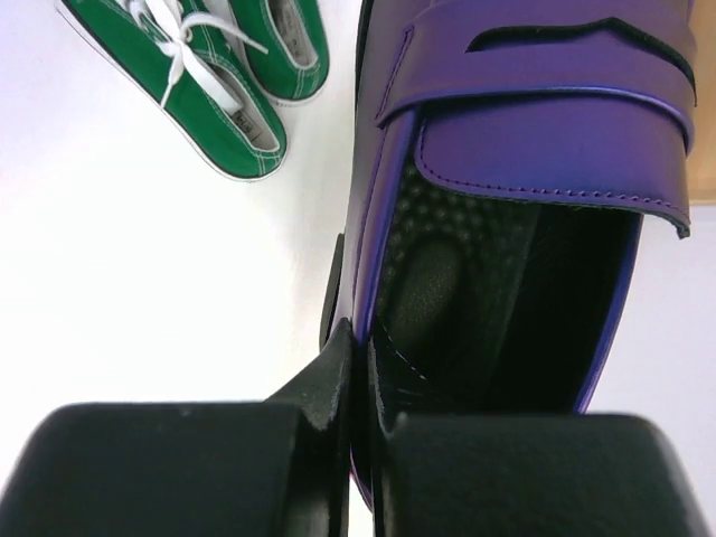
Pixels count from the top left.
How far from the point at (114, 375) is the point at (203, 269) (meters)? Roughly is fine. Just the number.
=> 0.11
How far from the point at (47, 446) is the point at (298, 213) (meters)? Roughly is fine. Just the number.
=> 0.36
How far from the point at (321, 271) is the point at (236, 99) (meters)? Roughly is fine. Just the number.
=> 0.16
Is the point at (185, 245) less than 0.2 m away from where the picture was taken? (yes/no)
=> No.
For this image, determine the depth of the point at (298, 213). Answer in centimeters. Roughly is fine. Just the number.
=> 38
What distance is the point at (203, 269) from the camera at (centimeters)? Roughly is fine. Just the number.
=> 37
